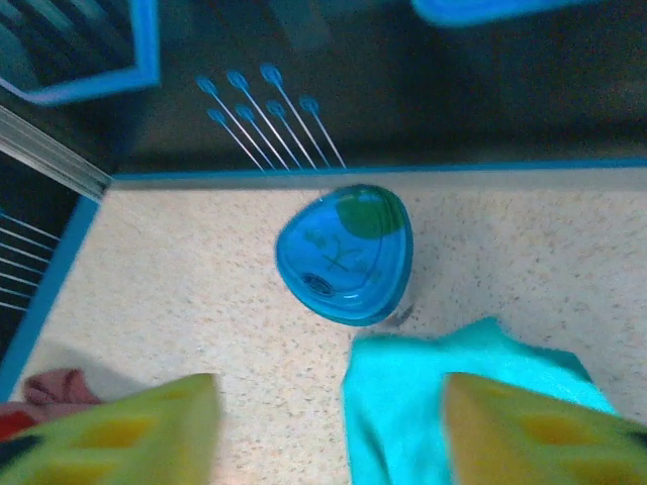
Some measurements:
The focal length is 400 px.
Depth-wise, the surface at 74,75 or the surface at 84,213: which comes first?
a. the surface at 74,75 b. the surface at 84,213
a
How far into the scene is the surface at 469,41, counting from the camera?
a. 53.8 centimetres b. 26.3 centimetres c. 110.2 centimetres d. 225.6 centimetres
b
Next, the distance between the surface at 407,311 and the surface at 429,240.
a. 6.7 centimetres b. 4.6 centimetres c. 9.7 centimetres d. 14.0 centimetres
a
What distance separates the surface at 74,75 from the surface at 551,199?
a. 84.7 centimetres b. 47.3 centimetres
b
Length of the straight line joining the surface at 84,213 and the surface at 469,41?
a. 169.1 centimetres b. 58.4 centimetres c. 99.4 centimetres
b
